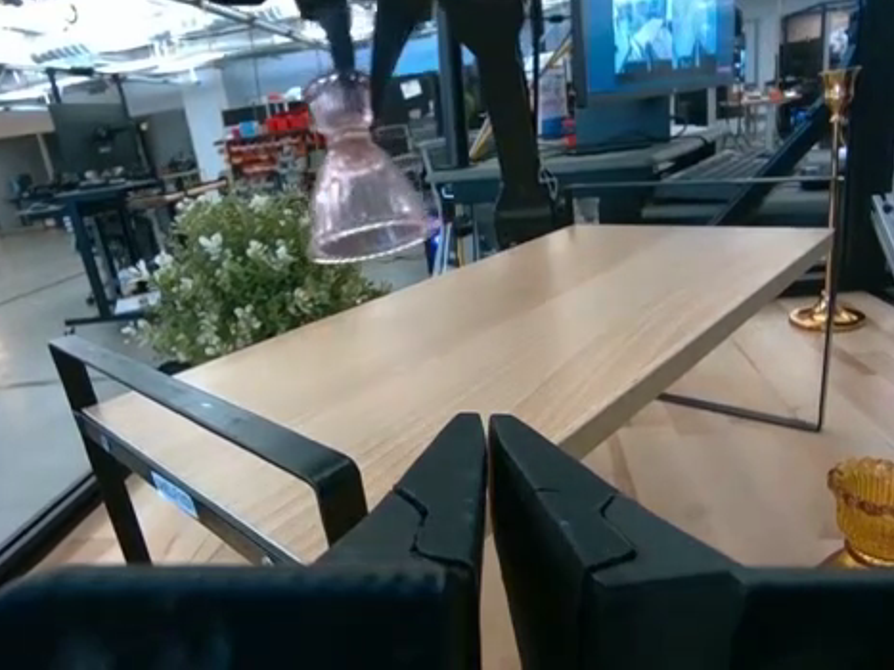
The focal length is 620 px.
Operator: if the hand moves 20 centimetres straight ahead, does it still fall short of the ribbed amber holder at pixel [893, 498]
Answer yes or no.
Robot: no
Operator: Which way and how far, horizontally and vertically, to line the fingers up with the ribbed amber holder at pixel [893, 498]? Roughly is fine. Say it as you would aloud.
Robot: seventeen centimetres to the right, nine centimetres down
